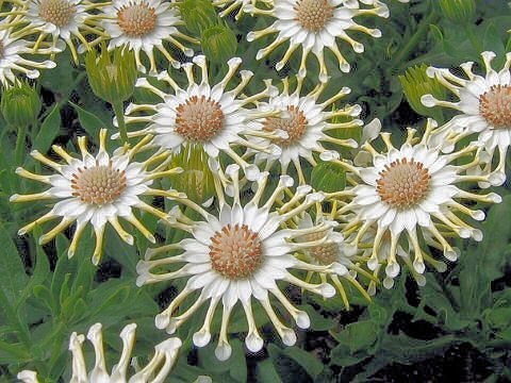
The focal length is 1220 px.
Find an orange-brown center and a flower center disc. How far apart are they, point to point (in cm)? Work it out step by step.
Orange-brown center: pixel (98, 184), depth ≈ 38.6 cm
Flower center disc: pixel (235, 252), depth ≈ 37.3 cm
Difference across the image ≈ 4.8 cm
Depth difference = 38.6 − 37.3 = 1.3 cm
Distance = √(difference across the image² + depth difference²) = √(4.8² + 1.3²) = 5.0 cm
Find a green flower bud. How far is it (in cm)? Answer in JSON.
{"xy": [193, 173], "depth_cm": 37.4}
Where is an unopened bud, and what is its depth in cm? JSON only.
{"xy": [112, 75], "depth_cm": 39.5}
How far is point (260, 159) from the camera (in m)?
0.420
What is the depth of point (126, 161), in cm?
39.4
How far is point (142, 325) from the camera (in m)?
0.396
